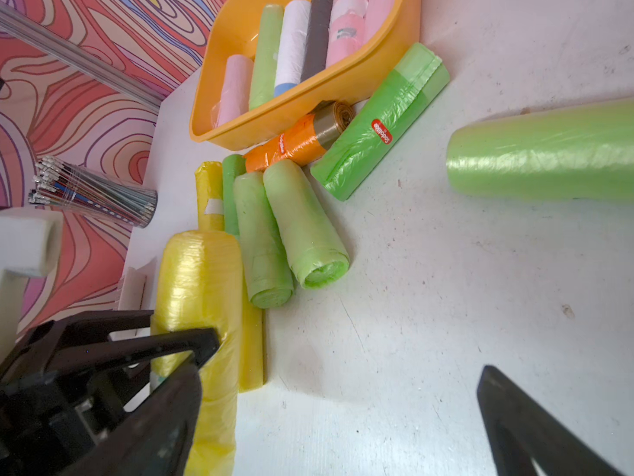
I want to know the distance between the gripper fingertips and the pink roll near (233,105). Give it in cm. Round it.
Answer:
43 centimetres
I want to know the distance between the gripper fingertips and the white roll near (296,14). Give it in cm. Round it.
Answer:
42 centimetres
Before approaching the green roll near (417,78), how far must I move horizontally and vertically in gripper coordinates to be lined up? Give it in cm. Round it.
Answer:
7 centimetres right, 7 centimetres up
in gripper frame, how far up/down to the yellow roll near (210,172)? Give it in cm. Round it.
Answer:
5 centimetres down
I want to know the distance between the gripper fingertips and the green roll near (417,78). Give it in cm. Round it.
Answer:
23 centimetres
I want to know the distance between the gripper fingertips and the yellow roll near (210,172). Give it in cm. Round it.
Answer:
41 centimetres
